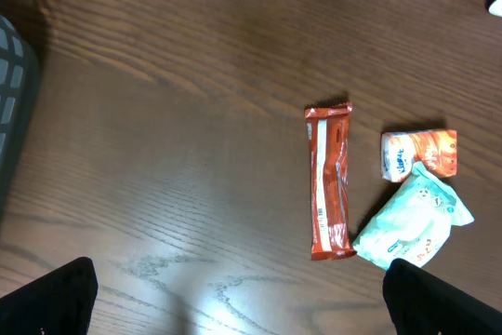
Drawing a vertical divider line midway between the teal packet @ <405, 234> and the brown-orange snack bar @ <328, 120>, which side of it is the teal packet @ <405, 234> on, left or right?
A) right B) left
Answer: A
Shifting the small orange packet @ <428, 147> which way, left or right in the camera view, would widen the horizontal gap between it and the brown-orange snack bar?
A) left B) right
Answer: B
Which side should I shove the teal packet @ <405, 234> from, right or left, so it slides out of the frame across the closer side edge?
A) left B) right
Answer: A
